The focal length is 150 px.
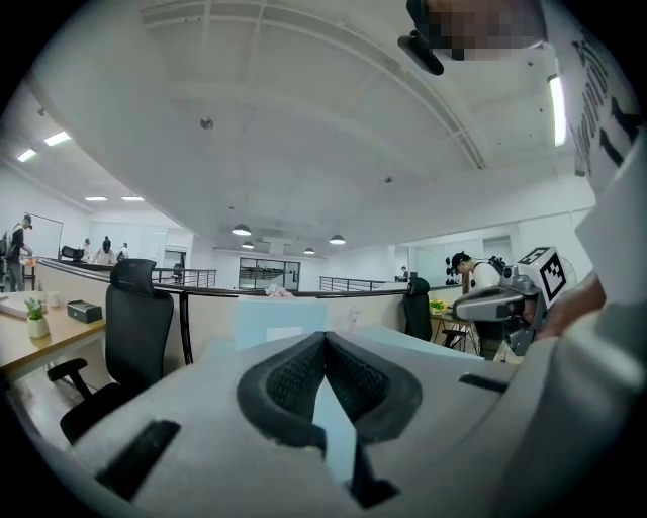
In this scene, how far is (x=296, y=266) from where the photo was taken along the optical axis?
797.9 centimetres

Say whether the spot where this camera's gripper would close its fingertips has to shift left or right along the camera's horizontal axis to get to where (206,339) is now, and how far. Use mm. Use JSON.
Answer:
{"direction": "left", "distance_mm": 655}

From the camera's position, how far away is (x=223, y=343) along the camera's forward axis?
0.649m

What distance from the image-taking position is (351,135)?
2232 mm

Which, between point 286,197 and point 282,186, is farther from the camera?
point 286,197

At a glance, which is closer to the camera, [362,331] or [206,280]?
[362,331]

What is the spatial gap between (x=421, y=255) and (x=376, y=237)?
6.651 feet

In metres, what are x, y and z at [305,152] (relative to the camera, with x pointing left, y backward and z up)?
(0.324, -2.686, 2.083)

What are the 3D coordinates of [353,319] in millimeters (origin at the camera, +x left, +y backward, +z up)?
(-210, -963, -424)

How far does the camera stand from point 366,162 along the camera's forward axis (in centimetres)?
289.1

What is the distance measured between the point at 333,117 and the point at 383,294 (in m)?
2.641

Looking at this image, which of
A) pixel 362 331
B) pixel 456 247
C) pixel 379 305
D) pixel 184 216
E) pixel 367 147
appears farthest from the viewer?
pixel 456 247

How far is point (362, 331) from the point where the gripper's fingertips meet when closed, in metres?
1.049

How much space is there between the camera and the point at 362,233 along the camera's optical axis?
5.140 meters

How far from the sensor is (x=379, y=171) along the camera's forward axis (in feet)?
10.245

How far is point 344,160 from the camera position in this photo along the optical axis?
288.1cm

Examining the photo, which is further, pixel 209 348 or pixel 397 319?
pixel 397 319

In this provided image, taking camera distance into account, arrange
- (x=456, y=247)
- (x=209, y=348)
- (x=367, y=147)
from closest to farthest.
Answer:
(x=209, y=348) → (x=367, y=147) → (x=456, y=247)

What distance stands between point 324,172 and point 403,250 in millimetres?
3961

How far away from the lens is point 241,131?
2.003 m

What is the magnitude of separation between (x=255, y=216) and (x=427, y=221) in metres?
5.414

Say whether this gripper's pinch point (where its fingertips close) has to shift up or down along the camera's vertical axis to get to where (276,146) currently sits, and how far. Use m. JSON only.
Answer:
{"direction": "up", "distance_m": 2.174}

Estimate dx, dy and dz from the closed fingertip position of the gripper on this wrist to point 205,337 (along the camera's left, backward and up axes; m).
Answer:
(0.658, -0.557, -0.403)

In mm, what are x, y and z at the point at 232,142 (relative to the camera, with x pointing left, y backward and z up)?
(1681, -2193, 2134)

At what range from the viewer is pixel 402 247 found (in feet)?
16.979

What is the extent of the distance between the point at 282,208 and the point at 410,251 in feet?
15.856

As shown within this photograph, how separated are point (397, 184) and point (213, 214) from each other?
5.465 metres
